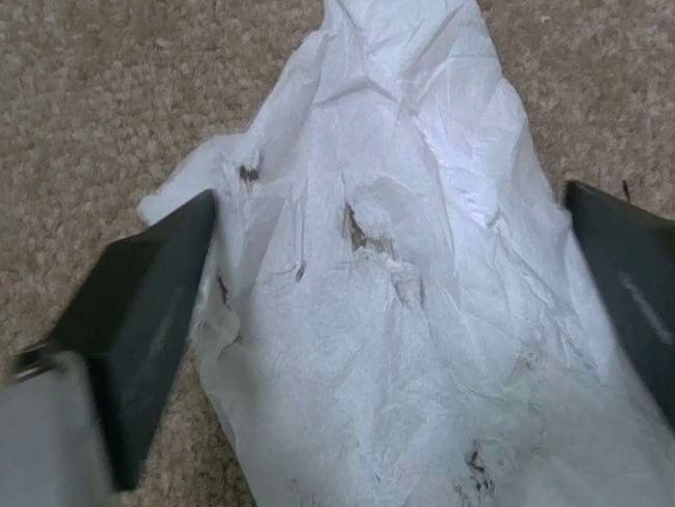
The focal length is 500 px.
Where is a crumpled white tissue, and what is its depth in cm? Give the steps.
Pixel: (399, 267)
Endpoints: (212, 406), (570, 219)
Span in pixels = sqrt((570 - 212)**2 + (406 - 219)**2) = 404 px
Physical span ~ 9.4 cm
Depth = focal length * physical span / span in pixels = 500 * 9.4 / 404 = 11.6 cm
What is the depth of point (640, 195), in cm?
13.0
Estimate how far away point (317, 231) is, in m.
0.124
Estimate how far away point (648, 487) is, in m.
0.103
